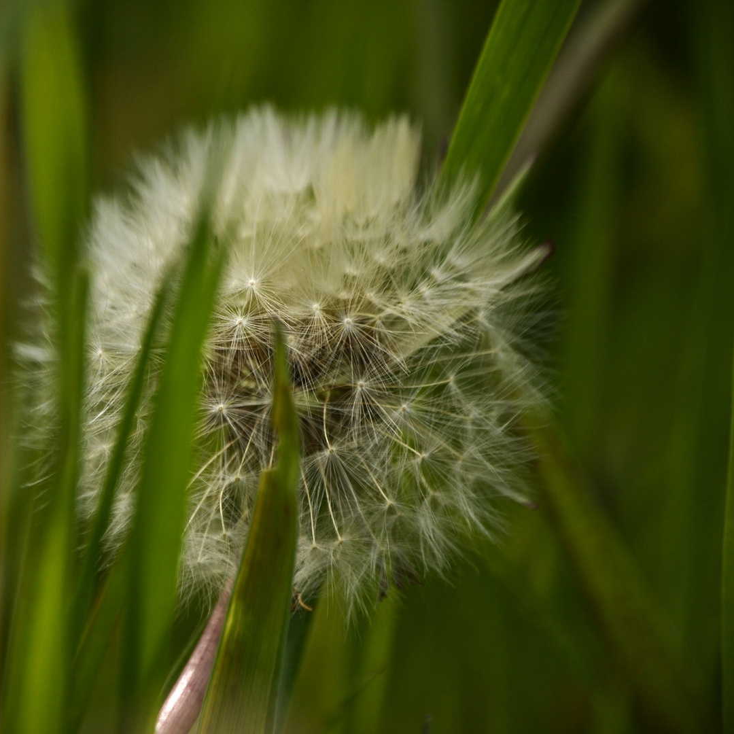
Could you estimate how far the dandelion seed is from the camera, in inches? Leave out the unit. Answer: 3
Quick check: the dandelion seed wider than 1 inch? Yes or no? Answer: yes
